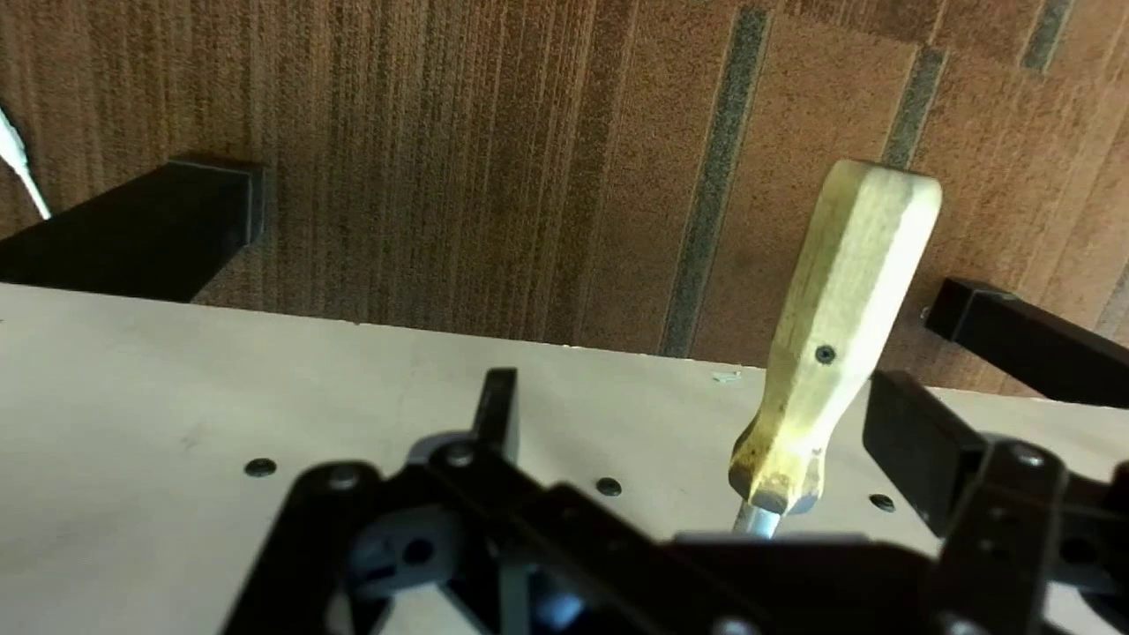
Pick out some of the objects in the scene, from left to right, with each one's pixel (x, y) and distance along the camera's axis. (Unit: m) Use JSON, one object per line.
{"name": "white cable", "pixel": [12, 153], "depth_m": 0.864}
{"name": "wooden handle screwdriver", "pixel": [870, 227], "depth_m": 0.190}

